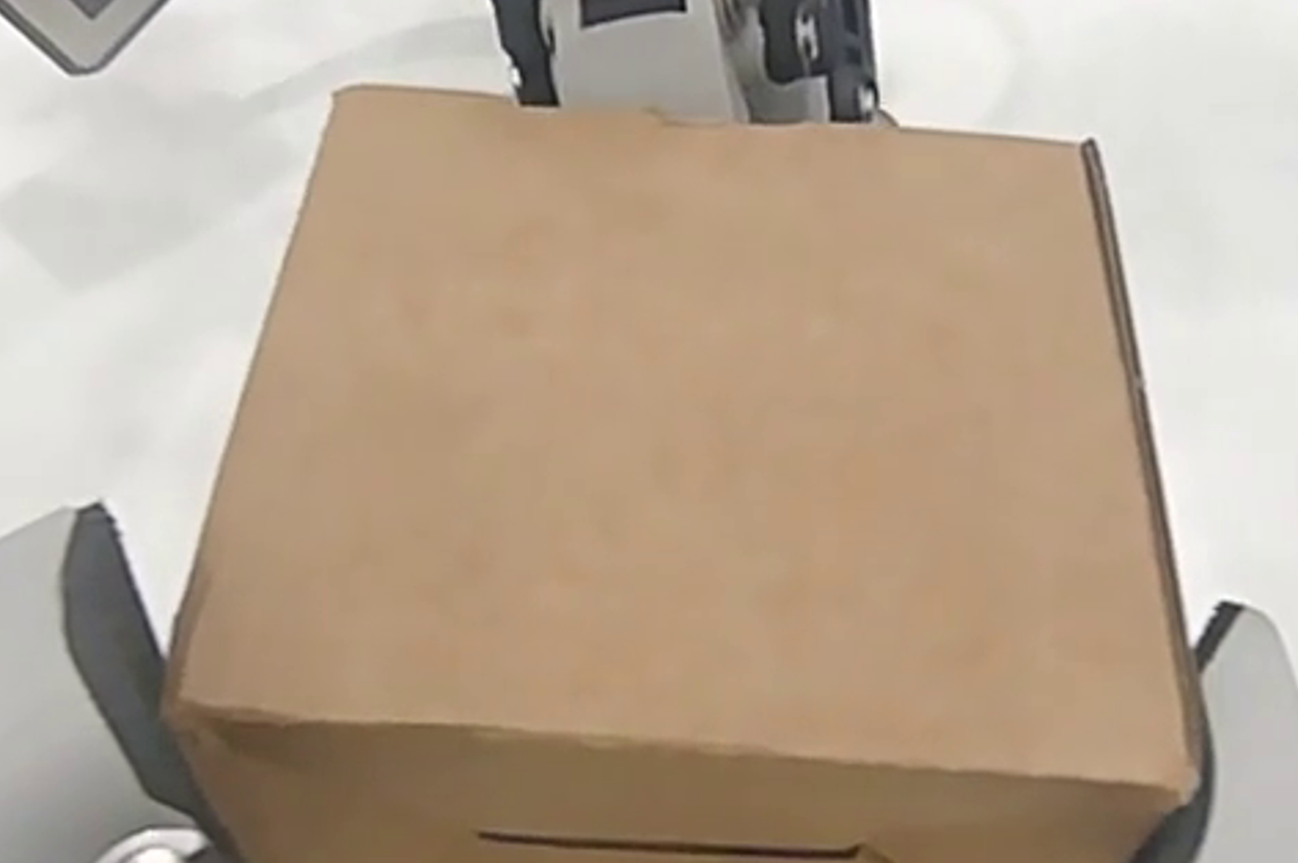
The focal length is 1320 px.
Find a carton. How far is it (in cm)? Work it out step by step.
Position in the image: (688, 512)
Edge pixels: (199, 548), (1182, 609)
Apparent size = sqrt((1182 - 199)**2 + (609 - 548)**2) = 985 px
Actual size ~ 7.9 cm
Distance from the camera = focal length * actual size / apparent size = 1320 * 7.9 / 985 = 10.6 cm
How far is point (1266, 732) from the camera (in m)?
0.11
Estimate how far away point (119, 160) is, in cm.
25.2
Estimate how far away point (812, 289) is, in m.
0.12
